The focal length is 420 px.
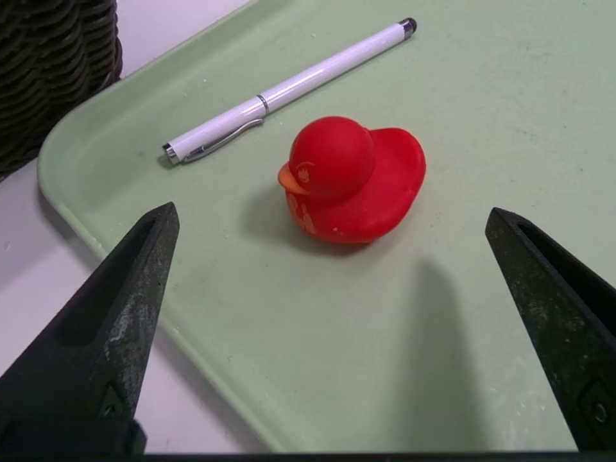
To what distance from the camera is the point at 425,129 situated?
180 millimetres

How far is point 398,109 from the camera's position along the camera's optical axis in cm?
18.7

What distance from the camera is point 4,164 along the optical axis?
166 millimetres

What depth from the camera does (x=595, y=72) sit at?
0.20 m

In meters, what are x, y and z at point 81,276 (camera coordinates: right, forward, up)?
(-0.084, 0.150, -0.017)

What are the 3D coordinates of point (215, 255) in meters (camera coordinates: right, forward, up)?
(-0.034, 0.151, -0.009)

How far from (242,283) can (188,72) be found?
0.379 feet

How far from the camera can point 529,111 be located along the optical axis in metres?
0.18

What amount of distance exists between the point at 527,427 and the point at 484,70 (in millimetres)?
156

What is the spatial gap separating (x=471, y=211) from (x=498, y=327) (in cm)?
4.5

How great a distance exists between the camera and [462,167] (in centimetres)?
16.9

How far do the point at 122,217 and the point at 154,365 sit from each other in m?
0.06

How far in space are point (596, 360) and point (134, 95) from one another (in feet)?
0.63

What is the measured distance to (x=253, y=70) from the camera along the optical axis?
20.2 cm

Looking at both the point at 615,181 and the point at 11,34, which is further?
the point at 615,181

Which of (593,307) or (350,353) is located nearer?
(593,307)

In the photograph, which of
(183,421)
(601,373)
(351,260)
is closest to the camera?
(601,373)

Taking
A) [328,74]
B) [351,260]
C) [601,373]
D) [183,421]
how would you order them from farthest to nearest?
[328,74], [351,260], [183,421], [601,373]

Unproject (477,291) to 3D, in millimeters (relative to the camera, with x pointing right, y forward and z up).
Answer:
(58, 142, -21)

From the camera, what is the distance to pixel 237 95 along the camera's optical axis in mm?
193

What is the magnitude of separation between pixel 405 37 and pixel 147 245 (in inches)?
6.74

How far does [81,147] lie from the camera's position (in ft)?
0.57

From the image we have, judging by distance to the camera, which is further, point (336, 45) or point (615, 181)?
point (336, 45)
